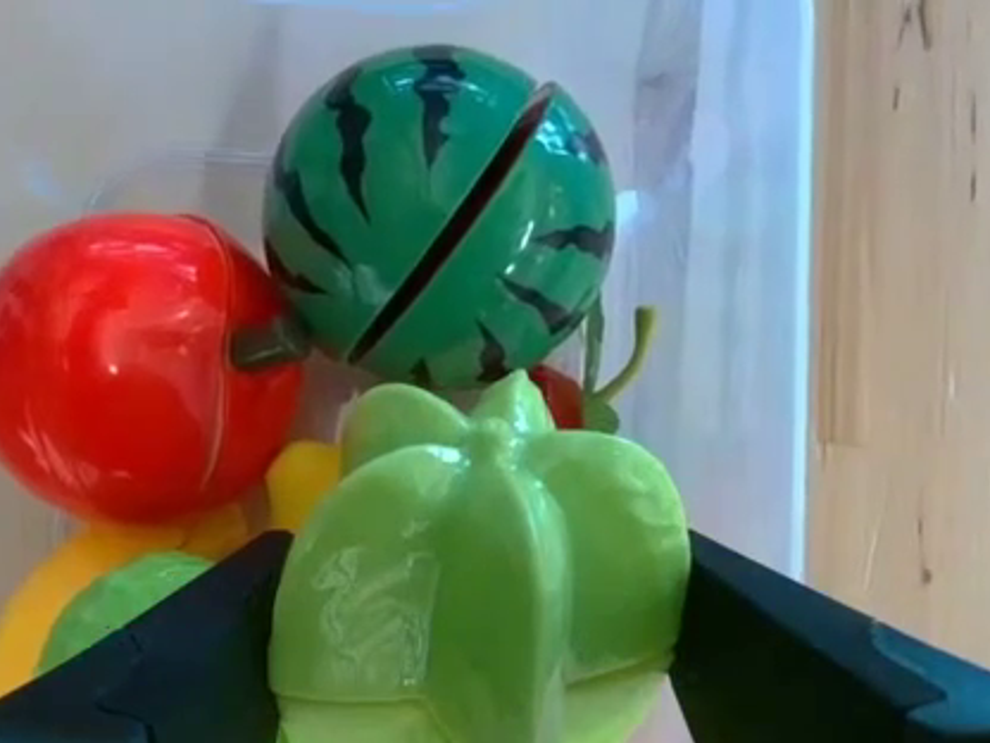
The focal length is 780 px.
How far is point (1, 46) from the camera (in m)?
0.199
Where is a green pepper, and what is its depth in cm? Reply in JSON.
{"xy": [481, 606], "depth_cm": 8.2}
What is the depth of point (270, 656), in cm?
8.8
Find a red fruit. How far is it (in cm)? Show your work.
Position in the image: (110, 360)
Edge pixels: (135, 213), (135, 522)
Apparent size = 522 - 213 = 309 px
Real size ≈ 5.7 cm
Depth = focal length * real size / apparent size = 780 * 5.7 / 309 = 14.4 cm
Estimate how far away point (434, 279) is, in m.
0.130
